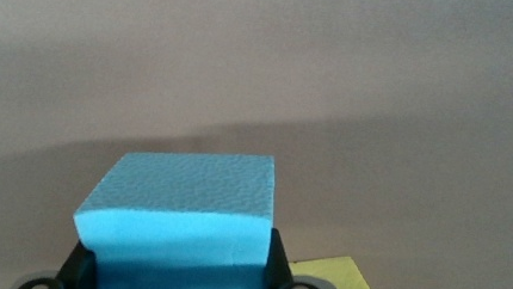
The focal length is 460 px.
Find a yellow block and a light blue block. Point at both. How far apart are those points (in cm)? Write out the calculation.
Yellow block: pixel (341, 272), depth ≈ 25.9 cm
Light blue block: pixel (174, 225), depth ≈ 12.8 cm
Offset across the image ≈ 10.6 cm
Depth offset = 25.9 - 12.8 = 13.1 cm
Distance = √(offset across the image² + depth offset²) = √(10.6² + 13.1²) = 16.9 cm
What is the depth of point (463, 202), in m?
0.26
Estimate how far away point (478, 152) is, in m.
0.26
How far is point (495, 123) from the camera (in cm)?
25.4
